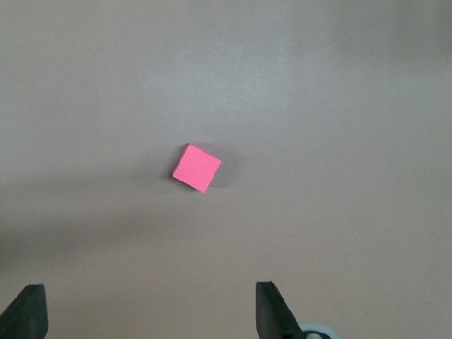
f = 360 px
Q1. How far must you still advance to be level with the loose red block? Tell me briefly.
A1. 42.2 cm along the approach axis.

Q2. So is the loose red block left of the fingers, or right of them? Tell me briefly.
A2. Going by the photo, right.

